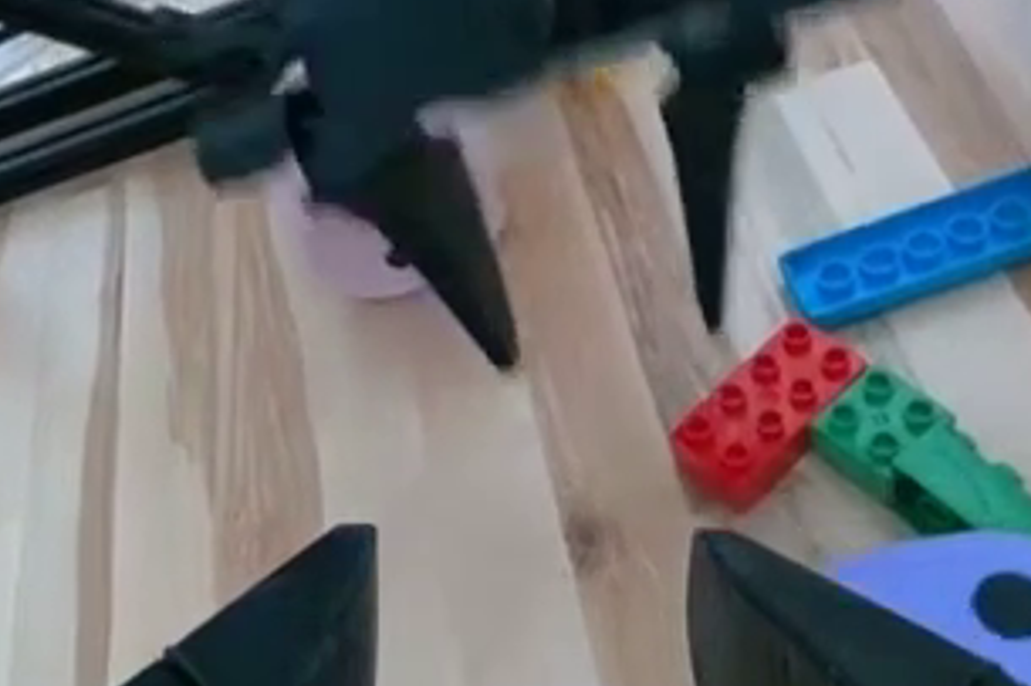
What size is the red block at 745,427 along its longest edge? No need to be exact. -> It measures roughly 7 centimetres.
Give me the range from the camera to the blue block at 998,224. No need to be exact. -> 38 centimetres from the camera.
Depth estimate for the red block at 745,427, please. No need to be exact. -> The camera is 37 centimetres from the red block at 745,427.
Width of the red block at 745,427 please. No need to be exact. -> I'd say 3 centimetres.
